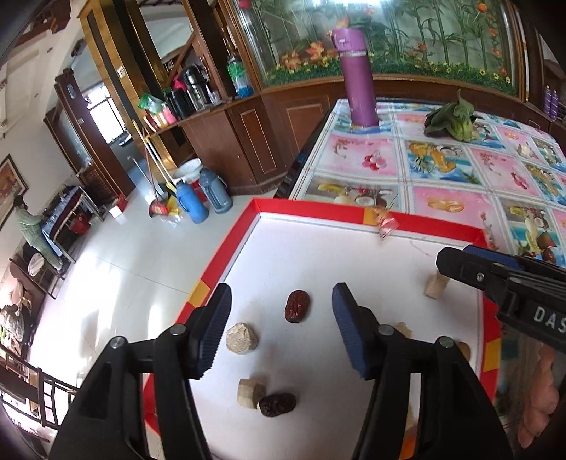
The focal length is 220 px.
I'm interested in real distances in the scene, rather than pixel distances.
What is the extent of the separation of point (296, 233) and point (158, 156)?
193.3 centimetres

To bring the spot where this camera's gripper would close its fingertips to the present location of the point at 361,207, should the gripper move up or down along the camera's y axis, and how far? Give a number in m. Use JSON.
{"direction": "up", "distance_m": 0.060}

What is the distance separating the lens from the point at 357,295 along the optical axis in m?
0.173

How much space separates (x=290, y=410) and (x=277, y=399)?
0.015 meters

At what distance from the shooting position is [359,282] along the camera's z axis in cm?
18.0

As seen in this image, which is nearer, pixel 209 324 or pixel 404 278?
pixel 209 324

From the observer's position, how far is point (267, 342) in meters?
0.163

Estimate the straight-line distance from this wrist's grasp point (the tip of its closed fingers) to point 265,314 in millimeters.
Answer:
63

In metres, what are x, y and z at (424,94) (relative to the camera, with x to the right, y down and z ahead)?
(0.796, -0.768, 0.820)

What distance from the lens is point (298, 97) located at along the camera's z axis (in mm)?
1125

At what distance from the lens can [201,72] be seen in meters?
1.243

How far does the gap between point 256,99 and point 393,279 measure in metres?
1.367

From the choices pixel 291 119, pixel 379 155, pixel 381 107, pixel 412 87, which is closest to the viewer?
pixel 379 155

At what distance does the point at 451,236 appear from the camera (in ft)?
0.562

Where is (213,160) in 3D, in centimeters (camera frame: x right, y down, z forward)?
(-50.3, -54.7, 151.2)

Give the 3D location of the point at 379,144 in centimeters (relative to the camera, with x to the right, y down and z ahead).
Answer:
(17.8, -15.9, 34.1)

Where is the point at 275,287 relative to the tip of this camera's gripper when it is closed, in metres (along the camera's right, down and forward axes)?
(-0.005, 0.016, 0.066)

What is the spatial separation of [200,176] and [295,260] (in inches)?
57.03

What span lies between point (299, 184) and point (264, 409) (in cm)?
26.6

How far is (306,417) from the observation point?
11.4 centimetres

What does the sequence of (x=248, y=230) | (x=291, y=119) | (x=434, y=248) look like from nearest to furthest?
(x=434, y=248) → (x=248, y=230) → (x=291, y=119)

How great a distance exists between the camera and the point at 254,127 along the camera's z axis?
1.308 metres

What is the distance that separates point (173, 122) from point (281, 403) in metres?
1.725

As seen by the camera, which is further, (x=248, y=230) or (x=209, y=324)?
(x=248, y=230)

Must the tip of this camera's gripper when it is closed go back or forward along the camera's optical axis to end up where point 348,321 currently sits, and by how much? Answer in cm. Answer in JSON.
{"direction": "back", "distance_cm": 4.3}

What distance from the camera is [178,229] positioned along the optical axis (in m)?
1.688

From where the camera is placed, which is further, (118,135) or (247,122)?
(118,135)
